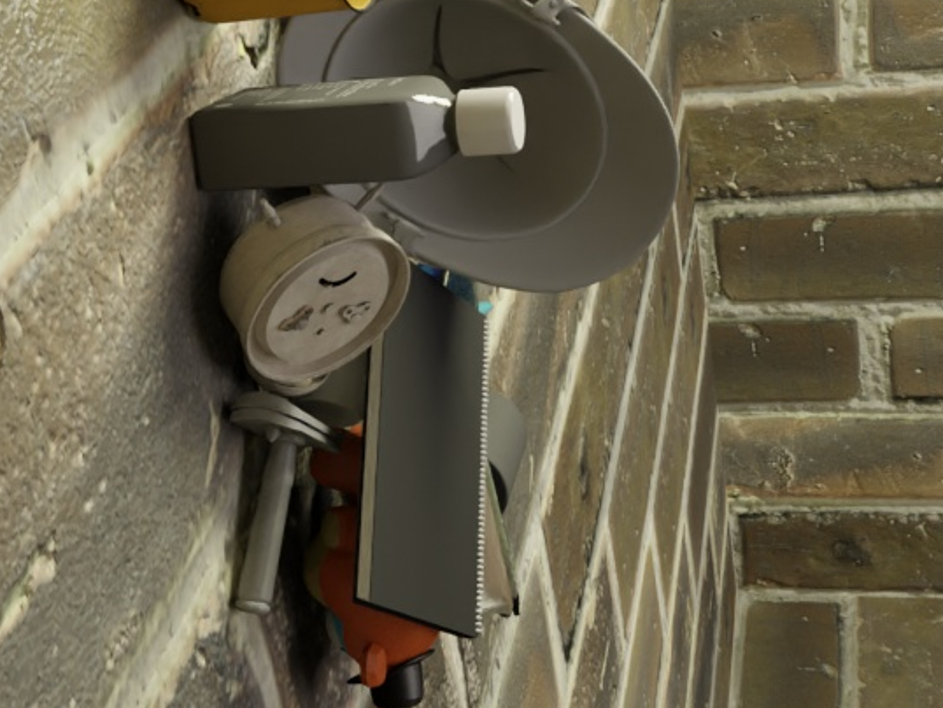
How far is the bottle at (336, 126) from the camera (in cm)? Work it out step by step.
Edges: (191, 147), (525, 119)
Real size ≈ 18.6 cm
Size in pixels = √((525 - 191)² + (147 - 119)²) = 335 px
Focal length ≈ 1610 px
Distance = focal length × real size / size in pixels = 1610 × 18.6 / 335 = 89.4 cm
